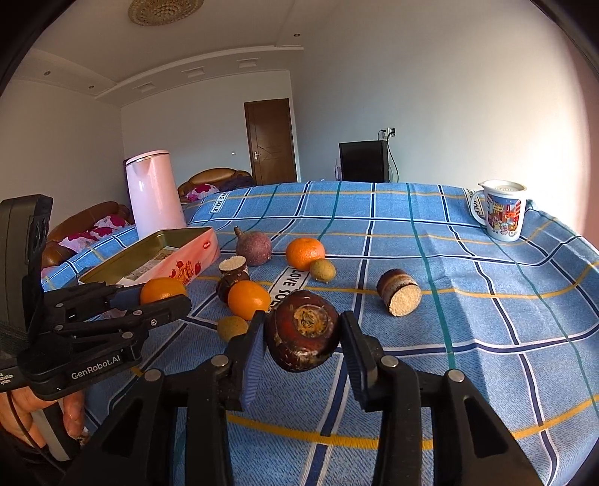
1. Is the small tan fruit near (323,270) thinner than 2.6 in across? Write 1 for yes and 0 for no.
1
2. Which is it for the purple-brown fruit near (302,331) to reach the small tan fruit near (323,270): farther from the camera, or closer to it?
farther
